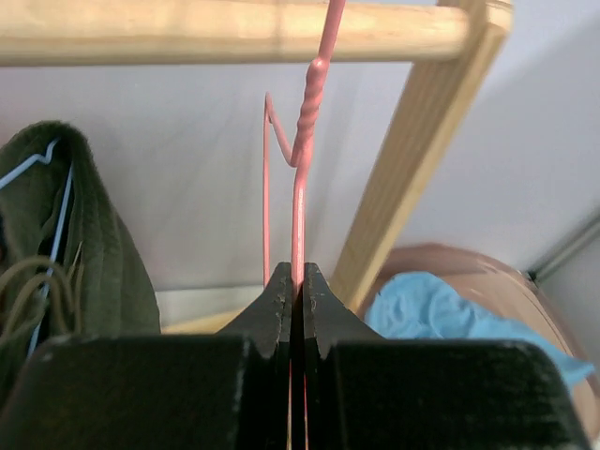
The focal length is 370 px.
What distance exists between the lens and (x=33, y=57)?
0.13 meters

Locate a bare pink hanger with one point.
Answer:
(298,216)

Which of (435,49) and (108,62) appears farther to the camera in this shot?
(435,49)

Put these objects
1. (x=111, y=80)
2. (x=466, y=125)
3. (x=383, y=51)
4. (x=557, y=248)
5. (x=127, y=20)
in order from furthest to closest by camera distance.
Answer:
(x=557, y=248)
(x=466, y=125)
(x=111, y=80)
(x=383, y=51)
(x=127, y=20)

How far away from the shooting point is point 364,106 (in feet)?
1.47

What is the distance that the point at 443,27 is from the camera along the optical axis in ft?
0.62

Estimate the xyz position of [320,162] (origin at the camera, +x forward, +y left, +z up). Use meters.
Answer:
(0.508, -0.017, 0.098)

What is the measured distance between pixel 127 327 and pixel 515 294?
2.425 ft

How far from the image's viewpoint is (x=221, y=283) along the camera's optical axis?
0.70 m

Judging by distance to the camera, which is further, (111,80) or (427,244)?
(427,244)

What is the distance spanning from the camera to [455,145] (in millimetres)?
524

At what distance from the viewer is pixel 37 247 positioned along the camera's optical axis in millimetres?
263

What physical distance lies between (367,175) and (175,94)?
28.5 cm

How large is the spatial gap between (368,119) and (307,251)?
0.28 meters

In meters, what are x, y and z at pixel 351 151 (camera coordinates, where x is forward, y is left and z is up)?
(0.501, -0.059, 0.113)

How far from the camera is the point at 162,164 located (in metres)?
0.46

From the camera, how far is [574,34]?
1.373ft

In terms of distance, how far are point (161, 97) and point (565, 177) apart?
2.144ft
